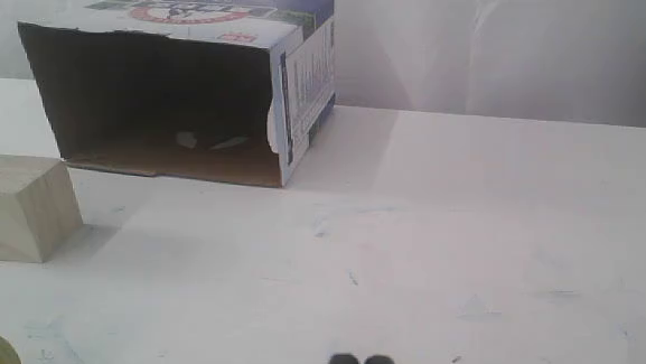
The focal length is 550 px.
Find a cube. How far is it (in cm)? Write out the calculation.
Position in the image: (35, 205)
Edges: (41, 157), (41, 262)
Span in the image = 262 − 157 = 105 px
Real span ≈ 8.7 cm
Depth = focal length × real span ÷ span in the image = 550 × 8.7 ÷ 105 = 45.6 cm
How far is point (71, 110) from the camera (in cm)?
59.0
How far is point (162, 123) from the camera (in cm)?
69.2
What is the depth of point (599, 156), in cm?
62.9
